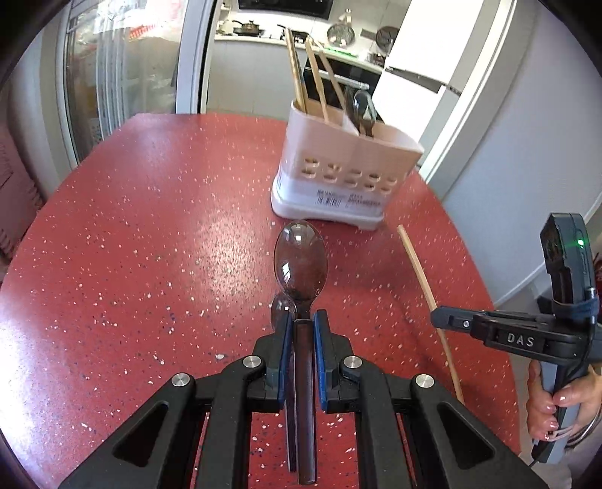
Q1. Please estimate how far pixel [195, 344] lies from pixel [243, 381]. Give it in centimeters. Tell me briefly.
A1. About 12.7 cm.

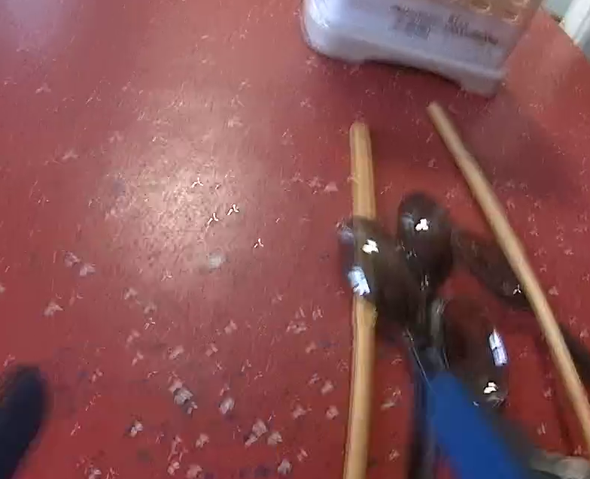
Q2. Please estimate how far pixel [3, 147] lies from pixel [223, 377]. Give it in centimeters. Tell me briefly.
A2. About 15.5 cm.

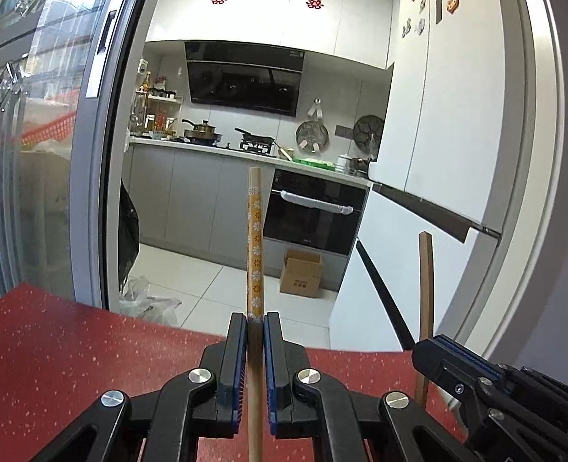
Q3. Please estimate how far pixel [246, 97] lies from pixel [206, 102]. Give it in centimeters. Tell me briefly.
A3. About 33.5 cm.

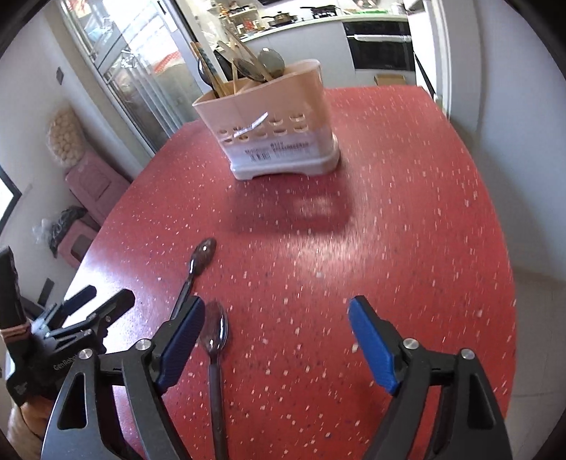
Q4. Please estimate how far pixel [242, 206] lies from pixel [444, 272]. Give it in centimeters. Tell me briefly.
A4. About 23.9 cm.

